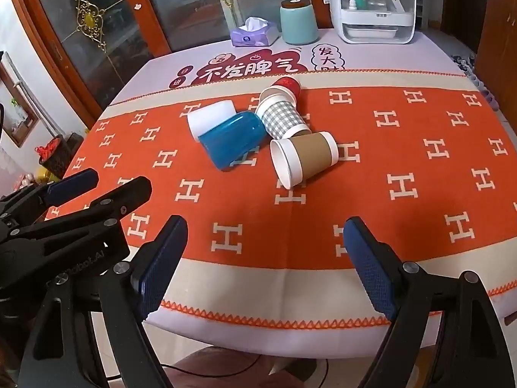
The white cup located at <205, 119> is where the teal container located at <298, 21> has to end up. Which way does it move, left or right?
left
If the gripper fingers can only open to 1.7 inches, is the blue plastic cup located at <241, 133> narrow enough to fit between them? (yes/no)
no
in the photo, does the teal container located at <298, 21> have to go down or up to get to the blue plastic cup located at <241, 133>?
down
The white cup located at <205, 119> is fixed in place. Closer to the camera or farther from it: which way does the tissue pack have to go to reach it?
closer
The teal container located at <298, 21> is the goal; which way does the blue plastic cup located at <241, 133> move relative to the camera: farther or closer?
farther
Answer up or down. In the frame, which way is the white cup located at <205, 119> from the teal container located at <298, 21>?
down
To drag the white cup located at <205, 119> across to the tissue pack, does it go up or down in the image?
up
